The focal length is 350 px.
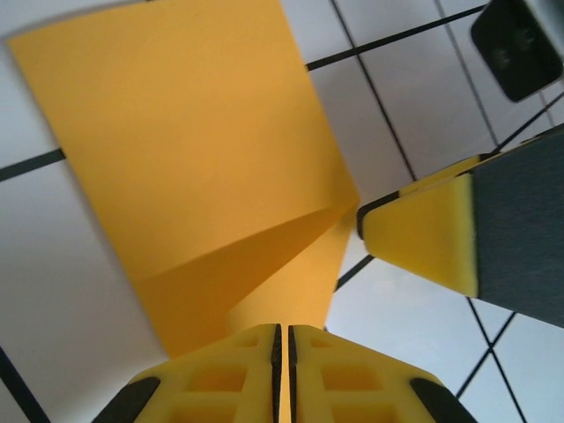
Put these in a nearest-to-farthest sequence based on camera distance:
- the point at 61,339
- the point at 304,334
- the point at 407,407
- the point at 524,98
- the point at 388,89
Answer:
the point at 407,407, the point at 304,334, the point at 61,339, the point at 524,98, the point at 388,89

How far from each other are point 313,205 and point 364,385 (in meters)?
0.098

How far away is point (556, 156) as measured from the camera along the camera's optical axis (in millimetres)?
88

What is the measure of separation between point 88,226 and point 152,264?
0.025 meters

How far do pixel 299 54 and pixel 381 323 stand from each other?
14.2cm

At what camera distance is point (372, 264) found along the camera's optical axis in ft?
0.589

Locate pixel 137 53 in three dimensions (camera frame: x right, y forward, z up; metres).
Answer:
(-0.055, 0.132, 0.061)

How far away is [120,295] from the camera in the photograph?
12.0 centimetres

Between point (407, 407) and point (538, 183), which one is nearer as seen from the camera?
point (407, 407)

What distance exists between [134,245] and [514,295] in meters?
0.118

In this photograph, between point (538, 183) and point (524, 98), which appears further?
point (524, 98)

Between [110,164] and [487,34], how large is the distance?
0.561 feet

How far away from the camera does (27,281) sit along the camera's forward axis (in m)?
0.107

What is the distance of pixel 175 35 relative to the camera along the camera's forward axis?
140mm

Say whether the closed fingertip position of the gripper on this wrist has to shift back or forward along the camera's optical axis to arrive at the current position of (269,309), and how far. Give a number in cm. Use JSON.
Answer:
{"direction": "forward", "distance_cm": 4.4}

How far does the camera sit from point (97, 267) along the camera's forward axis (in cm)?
11.7

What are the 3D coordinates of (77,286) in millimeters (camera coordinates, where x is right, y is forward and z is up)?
(-67, 114, -24)

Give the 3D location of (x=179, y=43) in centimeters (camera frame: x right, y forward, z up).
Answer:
(-4.1, 14.1, 6.9)

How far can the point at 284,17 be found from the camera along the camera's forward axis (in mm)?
170

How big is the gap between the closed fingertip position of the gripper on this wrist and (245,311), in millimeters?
43

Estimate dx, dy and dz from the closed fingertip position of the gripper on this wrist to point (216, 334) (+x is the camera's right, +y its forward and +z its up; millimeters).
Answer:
(-25, 35, -11)

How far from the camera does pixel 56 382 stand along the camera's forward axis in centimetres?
10.8

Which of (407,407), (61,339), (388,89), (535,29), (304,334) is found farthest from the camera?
(388,89)

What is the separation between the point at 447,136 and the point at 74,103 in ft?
0.692

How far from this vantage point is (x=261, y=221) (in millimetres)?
145

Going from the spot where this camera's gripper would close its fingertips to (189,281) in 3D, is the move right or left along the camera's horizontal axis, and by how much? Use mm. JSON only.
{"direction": "left", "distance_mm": 34}

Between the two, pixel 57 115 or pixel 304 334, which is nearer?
pixel 304 334
